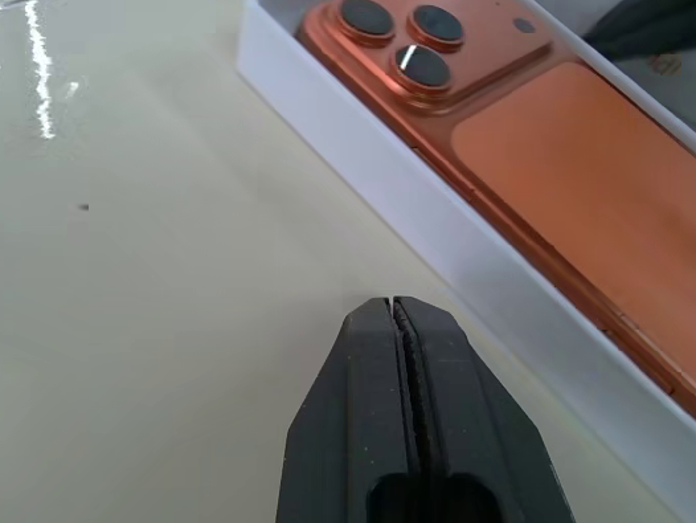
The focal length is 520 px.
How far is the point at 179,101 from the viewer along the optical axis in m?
0.126

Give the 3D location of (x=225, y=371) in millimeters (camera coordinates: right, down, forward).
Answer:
(-22, 20, 93)

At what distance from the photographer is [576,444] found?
106mm

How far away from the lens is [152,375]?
0.292 feet

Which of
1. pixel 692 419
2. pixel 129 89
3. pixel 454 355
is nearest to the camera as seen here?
pixel 454 355

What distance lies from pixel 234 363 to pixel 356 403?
3.7 cm

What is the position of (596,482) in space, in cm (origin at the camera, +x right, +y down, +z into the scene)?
(4.8, 4.3, 10.0)

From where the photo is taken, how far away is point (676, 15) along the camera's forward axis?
0.510 ft

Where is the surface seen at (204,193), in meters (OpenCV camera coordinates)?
(-0.031, -0.015, 0.113)

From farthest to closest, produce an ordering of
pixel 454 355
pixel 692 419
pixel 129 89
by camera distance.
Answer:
pixel 129 89 > pixel 692 419 > pixel 454 355

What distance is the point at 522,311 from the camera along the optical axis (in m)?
0.108

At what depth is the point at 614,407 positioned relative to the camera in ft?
0.337

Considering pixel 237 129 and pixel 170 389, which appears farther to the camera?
pixel 237 129

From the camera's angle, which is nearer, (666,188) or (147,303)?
(147,303)

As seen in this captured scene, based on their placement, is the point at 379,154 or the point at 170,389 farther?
the point at 379,154

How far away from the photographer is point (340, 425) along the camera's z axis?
6.3 centimetres

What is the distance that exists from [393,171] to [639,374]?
2.48 inches

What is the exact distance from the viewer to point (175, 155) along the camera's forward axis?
0.117 metres

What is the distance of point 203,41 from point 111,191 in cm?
5.6

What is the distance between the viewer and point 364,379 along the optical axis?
0.221 feet

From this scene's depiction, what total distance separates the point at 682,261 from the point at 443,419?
8.8cm

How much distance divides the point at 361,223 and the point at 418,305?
0.039 m

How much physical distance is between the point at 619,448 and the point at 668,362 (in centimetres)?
2.2
